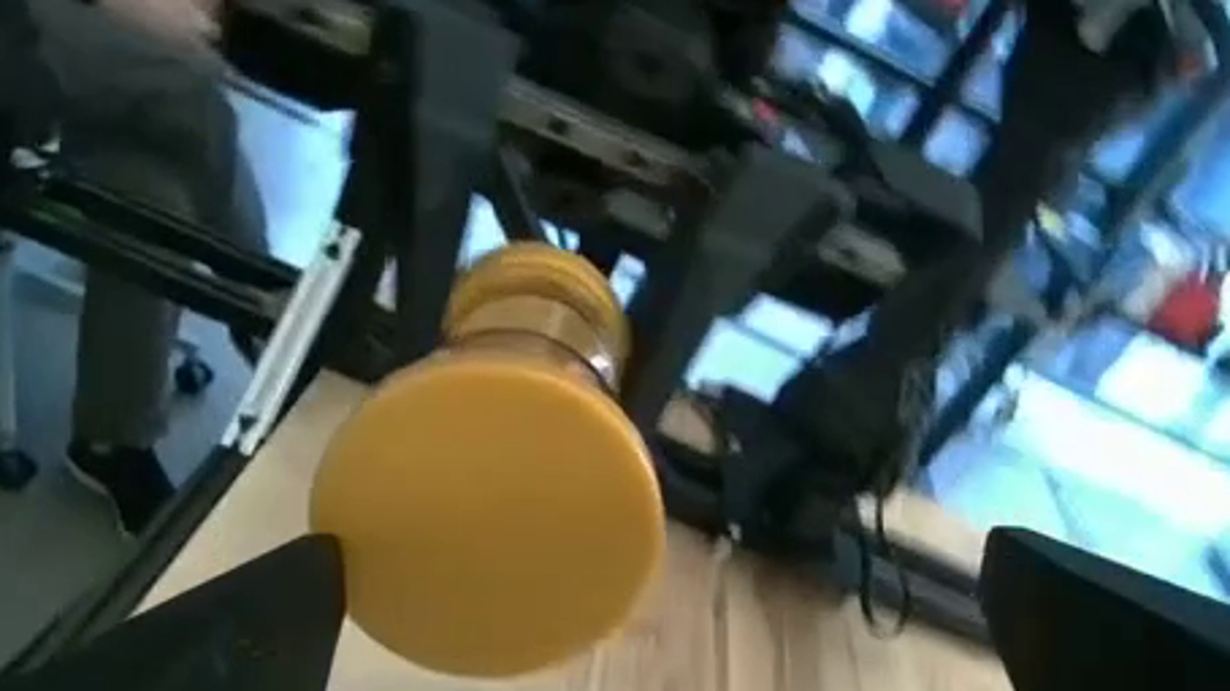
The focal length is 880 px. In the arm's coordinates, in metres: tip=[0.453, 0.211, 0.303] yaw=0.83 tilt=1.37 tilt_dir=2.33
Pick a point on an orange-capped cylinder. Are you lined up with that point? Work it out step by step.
Orange-capped cylinder: at (486, 505)
Going straight down, the gripper lands: below the picture
Gap right in the picture ≈ -0.026 m
Gap up in the picture ≈ -0.007 m, after correcting for the viewing angle (in raw pixels, the point is above the landing spot)
Picture right, in the arm's axes = (cos(yaw), sin(yaw)) = (cos(0.83), sin(0.83)) = (0.675, 0.738)
Picture up, in the arm's axes = (-sin(yaw), cos(yaw)) = (-0.738, 0.675)
Move = gap right * picture right + gap up * picture up = -0.026 * (0.675, 0.738) + (-0.007) * (-0.738, 0.675) = (-0.012, -0.024) m
Target = tip + move = (0.453, 0.211) + (-0.012, -0.024) = (0.441, 0.187) m
Distance to move = sqrt((-0.012)^2 + (-0.024)^2) = 0.027 m
Lined up (within 0.02 m)? 0.027 >= 0.02, so no
